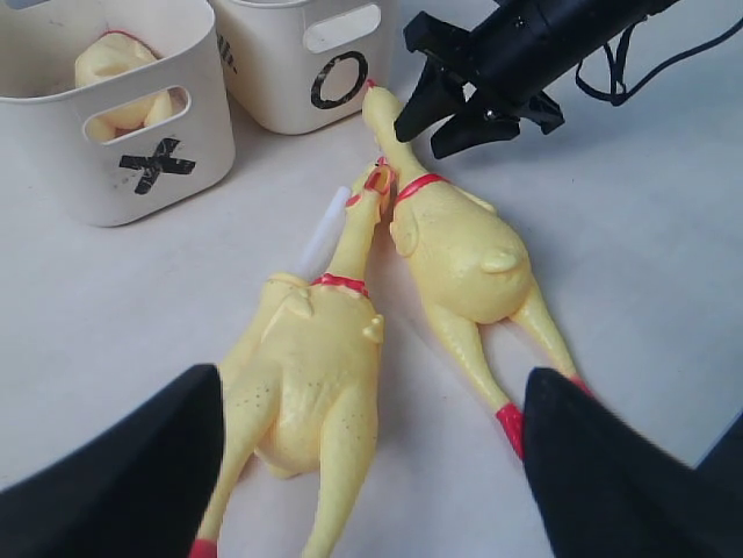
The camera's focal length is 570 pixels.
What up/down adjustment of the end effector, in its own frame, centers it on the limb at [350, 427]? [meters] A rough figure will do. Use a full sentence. The up/down move of the end effector in its own frame that lines it up with the limb at [350, 427] is 0.13m down.
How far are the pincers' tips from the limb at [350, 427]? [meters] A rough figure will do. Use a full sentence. Distance from the claw tips to the limb at [350, 427] is estimated at 0.21m.
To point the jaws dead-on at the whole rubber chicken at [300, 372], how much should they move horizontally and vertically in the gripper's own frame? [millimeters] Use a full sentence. To center the whole rubber chicken at [300, 372] on the tool axis, the gripper moves 43mm left and 110mm down.
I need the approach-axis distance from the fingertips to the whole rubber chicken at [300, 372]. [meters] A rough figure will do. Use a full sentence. The gripper's remaining advance to be level with the whole rubber chicken at [300, 372] is 0.19m.
